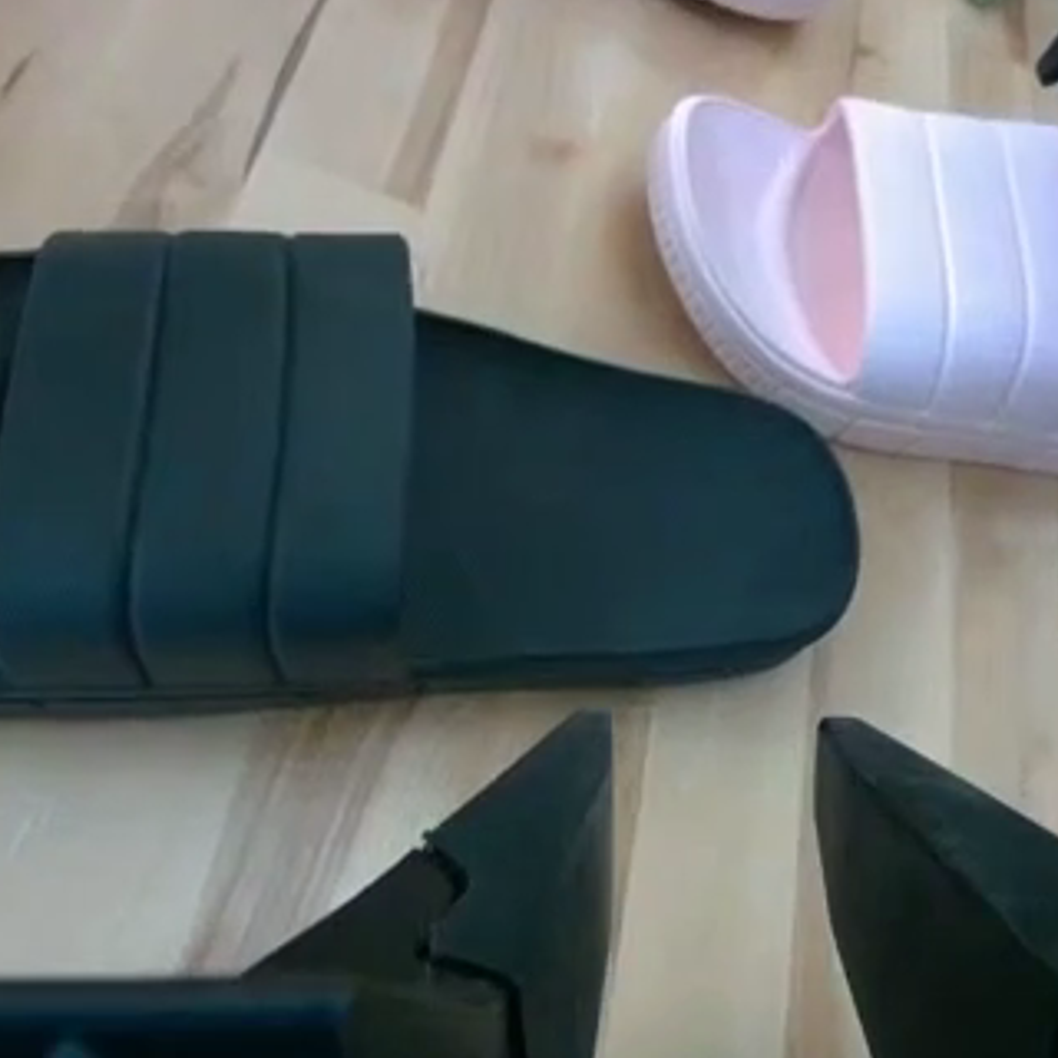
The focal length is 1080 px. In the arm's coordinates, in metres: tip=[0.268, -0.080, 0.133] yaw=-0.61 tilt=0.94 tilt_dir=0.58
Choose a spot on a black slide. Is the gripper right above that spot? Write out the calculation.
Black slide: at (219, 464)
Spot straight below the gripper: (373, 953)
Offset right in the image ≈ -0.049 m
Offset up in the image ≈ 0.067 m
Image right, in the arm's axes = (cos(yaw), sin(yaw)) = (cos(-0.61), sin(-0.61)) = (0.820, -0.573)
Image up, in the arm's axes = (-sin(yaw), cos(yaw)) = (0.573, 0.820)
Move = offset right × image right + offset up × image up = -0.049 × (0.820, -0.573) + 0.067 × (0.573, 0.820) = (-0.002, 0.083) m
New position = tip + move = (0.268, -0.080) + (-0.002, 0.083) = (0.266, 0.003) m
Length of the move = √((-0.002)² + 0.083²) = 0.083 m
Lined up (within 0.02 m)? 0.083 ≥ 0.02, so no
